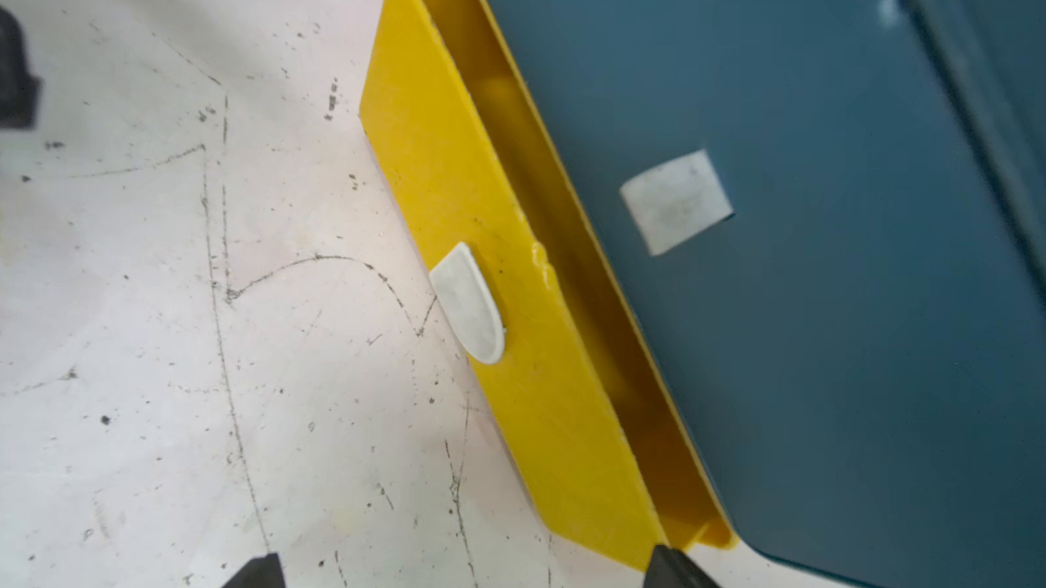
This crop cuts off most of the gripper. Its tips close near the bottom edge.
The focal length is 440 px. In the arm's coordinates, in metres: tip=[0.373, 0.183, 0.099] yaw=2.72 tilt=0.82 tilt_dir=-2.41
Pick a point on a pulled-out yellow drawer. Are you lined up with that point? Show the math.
Pulled-out yellow drawer: at (464, 152)
Spot straight below the gripper: (377, 524)
Error right in the image ≈ 0.003 m
Error up in the image ≈ 0.106 m
Image right, in the arm's axes = (cos(yaw), sin(yaw)) = (cos(2.72), sin(2.72)) = (-0.912, 0.409)
Image up, in the arm's axes = (-sin(yaw), cos(yaw)) = (-0.409, -0.912)
Move = error right · image right + error up · image up = 0.003 · (-0.912, 0.409) + 0.106 · (-0.409, -0.912) = (-0.046, -0.095) m
Goal = tip + move = (0.373, 0.183) + (-0.046, -0.095) = (0.327, 0.088) m
Length of the move = √((-0.046)² + (-0.095)²) = 0.106 m
Lined up (within 0.02 m)? 0.106 ≥ 0.02, so no
